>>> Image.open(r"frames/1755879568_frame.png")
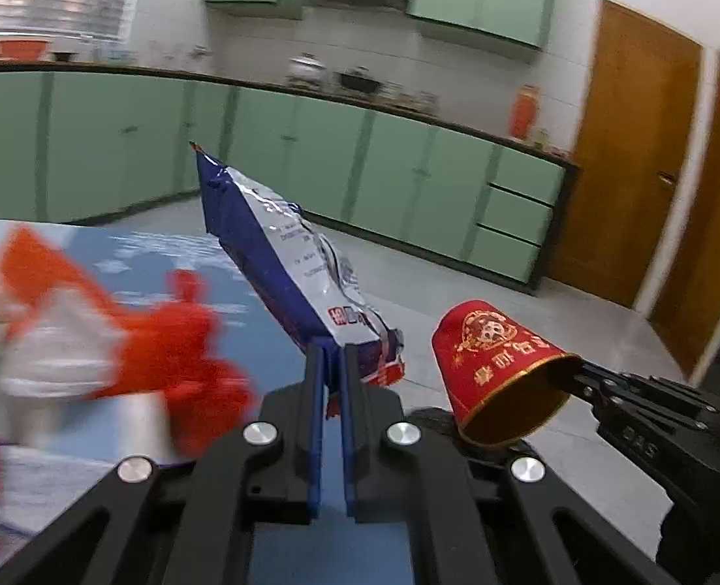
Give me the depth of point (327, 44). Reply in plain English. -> The camera depth at point (327, 44) is 2.52 meters.
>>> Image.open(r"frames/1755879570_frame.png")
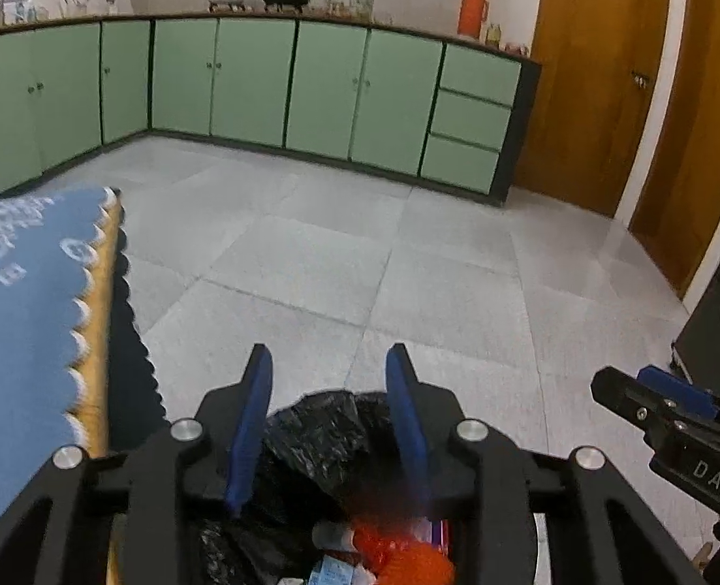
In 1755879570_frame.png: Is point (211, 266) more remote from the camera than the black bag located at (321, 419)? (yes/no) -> yes
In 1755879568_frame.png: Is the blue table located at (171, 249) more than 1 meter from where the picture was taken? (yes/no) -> no
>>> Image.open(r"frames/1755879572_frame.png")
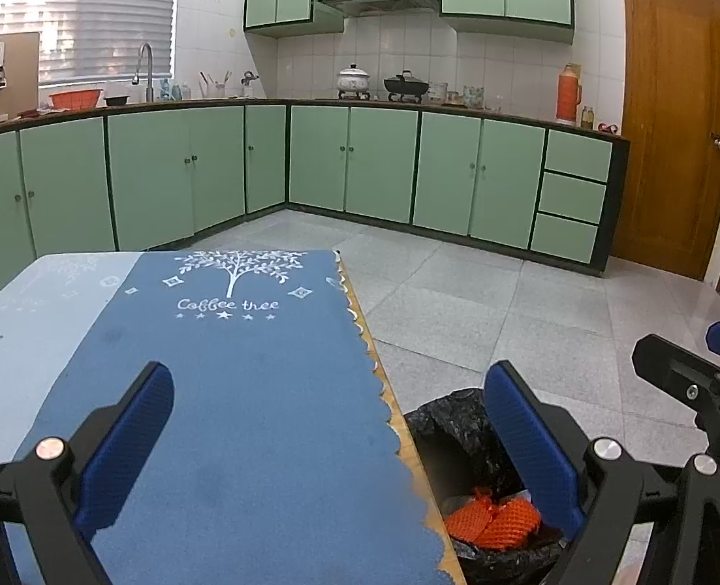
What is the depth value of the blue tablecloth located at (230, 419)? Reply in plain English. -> From the look of it, the blue tablecloth located at (230, 419) is 0.32 meters from the camera.
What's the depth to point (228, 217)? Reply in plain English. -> Relative to the camera, point (228, 217) sits at a depth of 2.32 meters.
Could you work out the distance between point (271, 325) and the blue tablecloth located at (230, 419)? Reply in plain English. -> The Euclidean distance from point (271, 325) to the blue tablecloth located at (230, 419) measures 0.16 meters.
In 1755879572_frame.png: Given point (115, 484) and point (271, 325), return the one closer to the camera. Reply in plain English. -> Point (115, 484) and point (271, 325) differ in depth, and the closer of them is point (115, 484).
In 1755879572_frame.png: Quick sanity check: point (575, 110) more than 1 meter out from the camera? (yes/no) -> yes
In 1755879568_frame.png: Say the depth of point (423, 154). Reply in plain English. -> Seen from the camera, point (423, 154) lies at a depth of 2.11 meters.
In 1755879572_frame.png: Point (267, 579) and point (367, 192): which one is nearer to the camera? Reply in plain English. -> In the depth comparison of point (267, 579) and point (367, 192), the closer one is point (267, 579).
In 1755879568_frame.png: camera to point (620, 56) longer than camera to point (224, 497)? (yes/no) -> yes
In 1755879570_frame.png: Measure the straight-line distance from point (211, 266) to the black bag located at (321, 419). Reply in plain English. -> Point (211, 266) and the black bag located at (321, 419) sit about 0.85 meters from each other.
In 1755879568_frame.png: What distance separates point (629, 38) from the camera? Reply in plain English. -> The z-distance from the camera to point (629, 38) is 1.86 meters.
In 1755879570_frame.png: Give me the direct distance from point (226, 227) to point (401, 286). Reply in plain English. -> The Euclidean distance from point (226, 227) to point (401, 286) measures 0.65 meters.
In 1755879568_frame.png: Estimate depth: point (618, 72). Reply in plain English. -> Seen from the camera, point (618, 72) lies at a depth of 1.99 meters.
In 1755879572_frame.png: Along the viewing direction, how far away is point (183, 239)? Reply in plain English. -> From where the picture was taken, point (183, 239) is about 2.04 meters away.
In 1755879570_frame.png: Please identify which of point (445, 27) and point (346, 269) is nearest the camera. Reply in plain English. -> The nearer to the camera, of point (445, 27) and point (346, 269), is point (346, 269).
